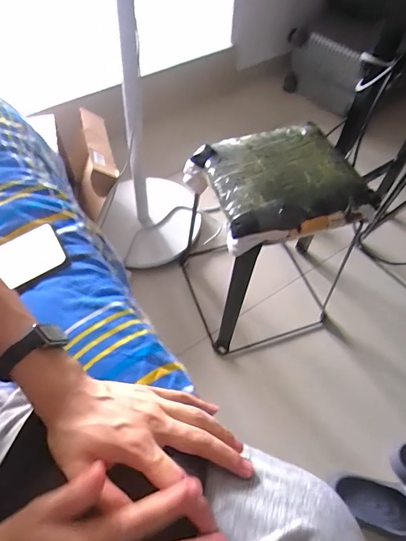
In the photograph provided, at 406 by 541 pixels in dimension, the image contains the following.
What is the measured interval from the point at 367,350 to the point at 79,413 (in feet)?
2.952

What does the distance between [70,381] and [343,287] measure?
0.922 m

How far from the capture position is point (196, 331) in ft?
3.483

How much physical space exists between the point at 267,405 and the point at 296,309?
10.82 inches

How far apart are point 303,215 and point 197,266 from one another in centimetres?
58.0

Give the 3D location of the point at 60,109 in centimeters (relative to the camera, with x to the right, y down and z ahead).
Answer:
(-45.1, -51.0, 121.0)

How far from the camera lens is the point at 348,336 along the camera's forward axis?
1.046 metres

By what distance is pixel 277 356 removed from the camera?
102.4 cm

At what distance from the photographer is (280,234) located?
0.680 m

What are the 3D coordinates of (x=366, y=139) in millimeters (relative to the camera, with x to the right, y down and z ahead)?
(483, -388, 1129)

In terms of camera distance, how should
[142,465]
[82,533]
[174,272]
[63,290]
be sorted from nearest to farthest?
[82,533]
[142,465]
[63,290]
[174,272]

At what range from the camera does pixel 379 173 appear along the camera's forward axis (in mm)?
1076

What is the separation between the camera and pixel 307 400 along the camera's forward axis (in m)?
0.985

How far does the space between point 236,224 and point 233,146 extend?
204 millimetres

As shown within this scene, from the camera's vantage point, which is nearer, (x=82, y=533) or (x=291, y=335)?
(x=82, y=533)

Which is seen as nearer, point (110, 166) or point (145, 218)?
point (110, 166)

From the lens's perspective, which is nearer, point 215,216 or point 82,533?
point 82,533

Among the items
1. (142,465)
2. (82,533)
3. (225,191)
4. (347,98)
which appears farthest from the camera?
(347,98)

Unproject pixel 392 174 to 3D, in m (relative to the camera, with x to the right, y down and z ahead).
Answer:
(0.583, -0.294, 1.171)

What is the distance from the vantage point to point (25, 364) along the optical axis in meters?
0.333

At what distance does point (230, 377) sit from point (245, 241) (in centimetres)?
46.7

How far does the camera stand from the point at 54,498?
277 millimetres

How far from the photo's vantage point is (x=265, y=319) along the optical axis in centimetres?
105.6
